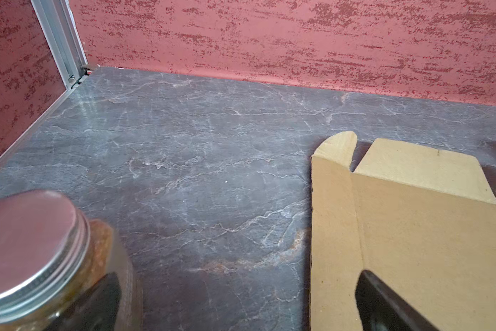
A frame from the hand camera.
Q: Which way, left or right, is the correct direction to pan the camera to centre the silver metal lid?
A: left
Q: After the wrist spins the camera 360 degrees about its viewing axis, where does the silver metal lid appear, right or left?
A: left
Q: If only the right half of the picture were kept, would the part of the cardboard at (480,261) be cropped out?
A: no
